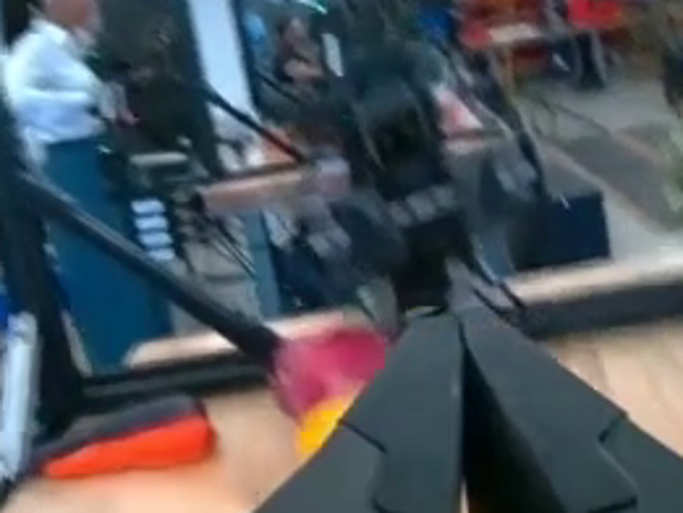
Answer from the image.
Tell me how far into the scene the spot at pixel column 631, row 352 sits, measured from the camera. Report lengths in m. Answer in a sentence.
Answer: The camera is separated from the spot at pixel column 631, row 352 by 0.717 metres.
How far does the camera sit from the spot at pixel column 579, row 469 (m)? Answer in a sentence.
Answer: The camera is separated from the spot at pixel column 579, row 469 by 0.066 metres.
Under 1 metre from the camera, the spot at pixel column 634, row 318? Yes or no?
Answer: yes
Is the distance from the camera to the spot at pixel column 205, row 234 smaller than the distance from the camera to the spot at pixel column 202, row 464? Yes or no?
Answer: no
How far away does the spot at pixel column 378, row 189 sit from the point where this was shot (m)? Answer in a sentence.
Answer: From the lens, the spot at pixel column 378, row 189 is about 0.636 metres away.
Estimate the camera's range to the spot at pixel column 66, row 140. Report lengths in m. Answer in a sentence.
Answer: The camera sees the spot at pixel column 66, row 140 at a depth of 2.357 metres.
